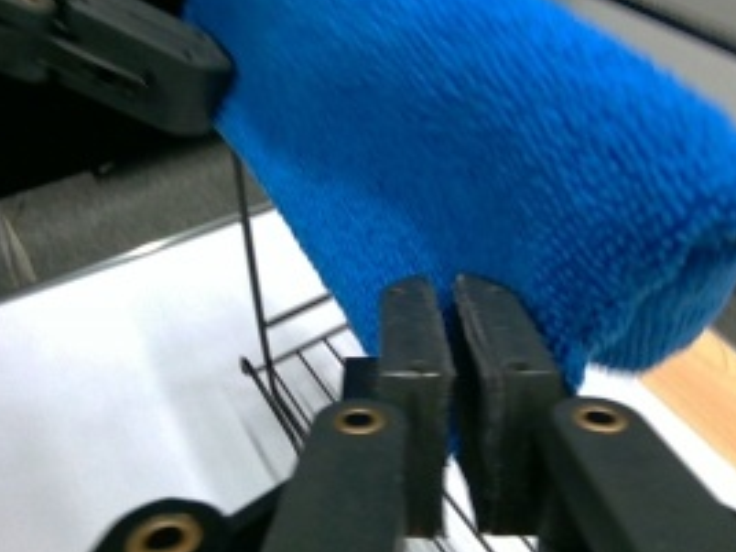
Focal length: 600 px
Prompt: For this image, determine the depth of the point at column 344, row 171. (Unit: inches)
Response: 5.8 inches

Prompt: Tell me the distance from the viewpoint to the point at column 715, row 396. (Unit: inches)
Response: 15.4 inches

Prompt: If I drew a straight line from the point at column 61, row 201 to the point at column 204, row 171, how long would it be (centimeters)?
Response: 33.7 centimeters

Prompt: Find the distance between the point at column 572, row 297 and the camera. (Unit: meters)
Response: 0.109 meters

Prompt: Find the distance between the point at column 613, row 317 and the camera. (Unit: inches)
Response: 4.1 inches

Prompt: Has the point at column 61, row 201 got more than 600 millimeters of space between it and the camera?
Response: Yes

